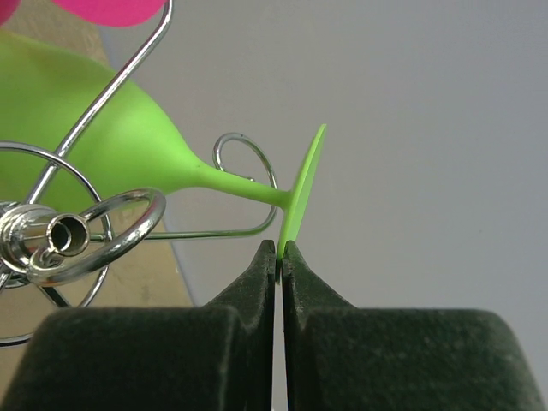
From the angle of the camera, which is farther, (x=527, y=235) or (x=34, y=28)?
(x=34, y=28)

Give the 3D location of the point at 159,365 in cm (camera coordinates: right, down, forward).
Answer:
(-1.1, 1.4, 3.1)

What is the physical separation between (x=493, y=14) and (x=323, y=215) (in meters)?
0.27

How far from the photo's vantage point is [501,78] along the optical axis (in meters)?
0.32

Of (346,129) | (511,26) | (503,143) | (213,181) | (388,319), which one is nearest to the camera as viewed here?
(388,319)

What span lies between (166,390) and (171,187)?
5.32 inches

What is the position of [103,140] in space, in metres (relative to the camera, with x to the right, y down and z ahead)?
(-0.075, -0.029, 0.142)

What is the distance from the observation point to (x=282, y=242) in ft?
0.46

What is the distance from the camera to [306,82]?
0.40 meters

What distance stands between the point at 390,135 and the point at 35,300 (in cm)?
44.2

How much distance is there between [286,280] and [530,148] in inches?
13.68

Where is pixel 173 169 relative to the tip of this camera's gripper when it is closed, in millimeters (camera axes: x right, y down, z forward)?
(-47, -34, 3)

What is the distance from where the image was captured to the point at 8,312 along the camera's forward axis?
1.146ft

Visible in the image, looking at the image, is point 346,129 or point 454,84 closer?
point 454,84

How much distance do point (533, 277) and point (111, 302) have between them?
515mm

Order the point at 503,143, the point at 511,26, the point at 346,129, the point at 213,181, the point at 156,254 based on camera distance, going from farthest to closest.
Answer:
the point at 156,254 > the point at 346,129 > the point at 503,143 > the point at 511,26 > the point at 213,181

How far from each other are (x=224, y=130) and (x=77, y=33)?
9.57 inches

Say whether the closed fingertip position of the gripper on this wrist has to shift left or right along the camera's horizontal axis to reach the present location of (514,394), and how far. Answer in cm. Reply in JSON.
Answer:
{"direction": "right", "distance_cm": 2.2}

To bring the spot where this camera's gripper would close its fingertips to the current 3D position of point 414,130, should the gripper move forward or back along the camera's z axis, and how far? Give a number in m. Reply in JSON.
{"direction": "forward", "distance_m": 0.218}

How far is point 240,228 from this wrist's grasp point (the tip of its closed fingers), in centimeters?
36.2

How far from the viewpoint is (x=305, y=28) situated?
38.1 centimetres

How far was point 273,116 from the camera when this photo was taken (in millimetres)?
430

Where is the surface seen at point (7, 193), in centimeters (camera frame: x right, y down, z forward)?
(-11.3, -0.7, 13.8)

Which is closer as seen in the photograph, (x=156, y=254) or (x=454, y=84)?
(x=454, y=84)

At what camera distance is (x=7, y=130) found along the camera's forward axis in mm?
137

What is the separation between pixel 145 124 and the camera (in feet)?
0.49

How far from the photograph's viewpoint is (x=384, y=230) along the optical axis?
417 millimetres
